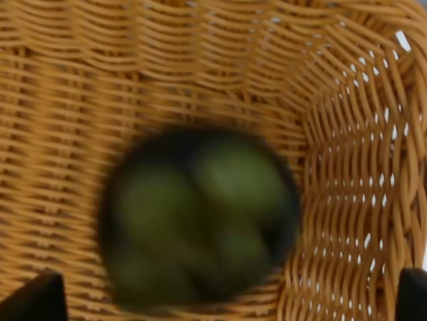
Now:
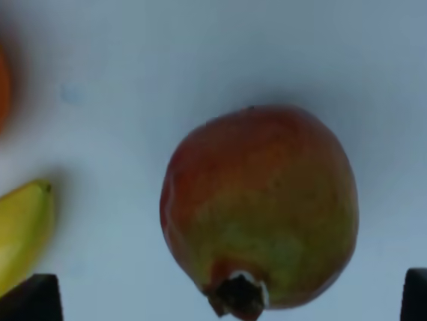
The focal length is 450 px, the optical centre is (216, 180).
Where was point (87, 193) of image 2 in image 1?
out of view
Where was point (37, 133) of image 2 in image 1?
out of view
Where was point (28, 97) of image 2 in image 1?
out of view
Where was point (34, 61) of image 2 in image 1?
out of view
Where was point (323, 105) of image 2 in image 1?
out of view
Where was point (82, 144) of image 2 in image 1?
out of view
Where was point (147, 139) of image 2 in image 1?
out of view
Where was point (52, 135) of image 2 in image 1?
out of view
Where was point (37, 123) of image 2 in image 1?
out of view
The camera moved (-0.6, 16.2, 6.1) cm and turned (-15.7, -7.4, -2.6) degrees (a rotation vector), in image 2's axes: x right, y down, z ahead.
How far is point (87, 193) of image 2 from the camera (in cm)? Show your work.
Match in image 1: out of view, so can't triangulate
Estimated depth ~ 23.7 cm
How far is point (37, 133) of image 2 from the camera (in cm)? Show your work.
Match in image 1: out of view, so can't triangulate
Estimated depth ~ 22.9 cm
